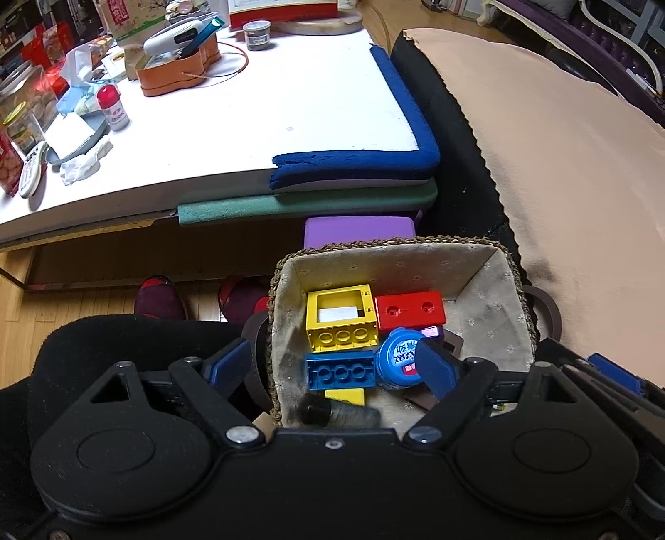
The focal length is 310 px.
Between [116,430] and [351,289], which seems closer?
[116,430]

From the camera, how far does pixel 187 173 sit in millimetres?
347

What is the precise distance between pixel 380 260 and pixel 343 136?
198 mm

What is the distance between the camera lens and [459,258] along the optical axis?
0.289 metres

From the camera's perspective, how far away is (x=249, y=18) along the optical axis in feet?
1.590

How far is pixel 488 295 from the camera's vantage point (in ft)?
0.969

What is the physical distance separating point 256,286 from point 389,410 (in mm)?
360

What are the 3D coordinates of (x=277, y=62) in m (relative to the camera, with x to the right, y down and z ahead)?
(-0.110, -0.390, 0.479)

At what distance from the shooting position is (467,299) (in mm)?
326

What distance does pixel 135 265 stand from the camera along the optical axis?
1.979ft

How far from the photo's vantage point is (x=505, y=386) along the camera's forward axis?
0.268 feet

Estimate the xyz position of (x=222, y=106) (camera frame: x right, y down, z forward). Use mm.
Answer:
(-176, -256, 410)

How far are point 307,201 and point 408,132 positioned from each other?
0.172 metres

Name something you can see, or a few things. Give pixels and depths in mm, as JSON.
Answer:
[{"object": "blue toy brick", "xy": [341, 370], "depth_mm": 277}, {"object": "low white table", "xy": [249, 121], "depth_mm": 393}]

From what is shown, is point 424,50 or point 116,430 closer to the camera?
point 116,430

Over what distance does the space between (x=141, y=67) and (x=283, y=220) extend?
445 millimetres

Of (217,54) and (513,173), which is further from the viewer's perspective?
(217,54)

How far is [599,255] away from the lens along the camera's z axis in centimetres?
22.4
